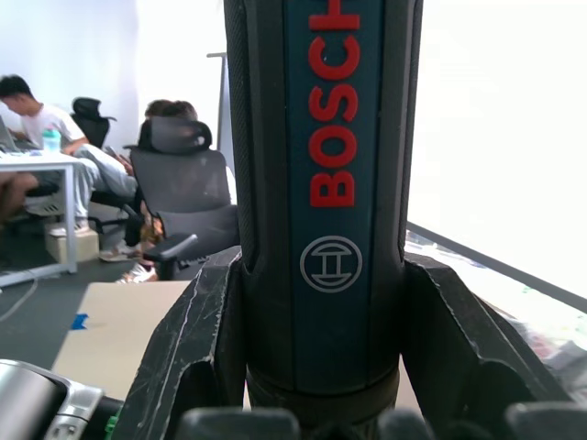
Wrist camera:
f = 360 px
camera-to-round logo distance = 2.7in
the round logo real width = 0.5in
